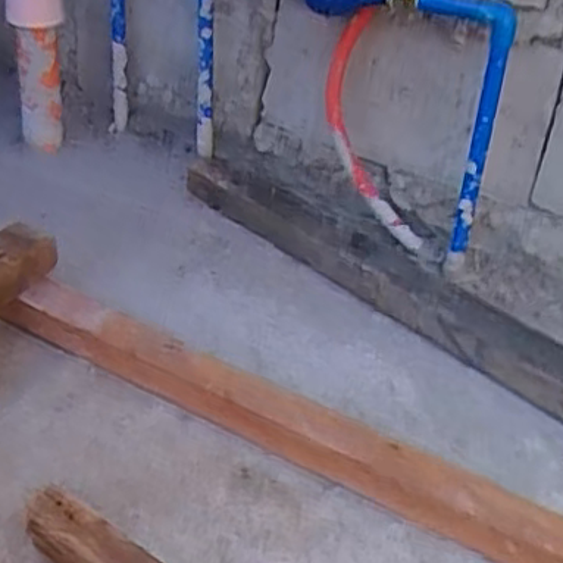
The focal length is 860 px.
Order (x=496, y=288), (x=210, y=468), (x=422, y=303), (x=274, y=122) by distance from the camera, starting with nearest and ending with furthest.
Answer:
(x=210, y=468), (x=422, y=303), (x=496, y=288), (x=274, y=122)

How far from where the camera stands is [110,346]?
0.900 m

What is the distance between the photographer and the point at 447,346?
0.984 meters

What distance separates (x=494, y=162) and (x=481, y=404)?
0.364 meters

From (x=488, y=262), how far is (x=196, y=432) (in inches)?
19.42

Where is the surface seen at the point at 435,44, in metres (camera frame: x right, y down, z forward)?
(0.199, -0.306, 1.121)

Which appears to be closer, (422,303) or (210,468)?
(210,468)

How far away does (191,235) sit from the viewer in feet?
3.891

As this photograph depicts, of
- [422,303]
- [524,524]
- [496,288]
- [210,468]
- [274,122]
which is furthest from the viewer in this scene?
[274,122]

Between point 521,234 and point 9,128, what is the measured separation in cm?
79.4

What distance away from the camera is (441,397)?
933mm

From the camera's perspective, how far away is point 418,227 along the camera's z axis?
1.185 metres

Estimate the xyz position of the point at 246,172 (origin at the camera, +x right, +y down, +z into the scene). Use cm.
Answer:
(-5.4, -16.6, 130.9)

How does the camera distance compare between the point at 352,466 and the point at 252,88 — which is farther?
the point at 252,88

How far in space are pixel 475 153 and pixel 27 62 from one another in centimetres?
67.3

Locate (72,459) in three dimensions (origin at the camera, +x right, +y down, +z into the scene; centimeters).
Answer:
(-19.9, 17.0, 81.3)

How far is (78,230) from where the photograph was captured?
1.221 m

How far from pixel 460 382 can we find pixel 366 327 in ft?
0.464

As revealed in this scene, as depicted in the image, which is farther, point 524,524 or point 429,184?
point 429,184

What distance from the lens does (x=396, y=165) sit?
120.4cm

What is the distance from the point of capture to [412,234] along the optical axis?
1.163 metres

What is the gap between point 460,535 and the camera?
75.1 centimetres

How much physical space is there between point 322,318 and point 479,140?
0.944 ft
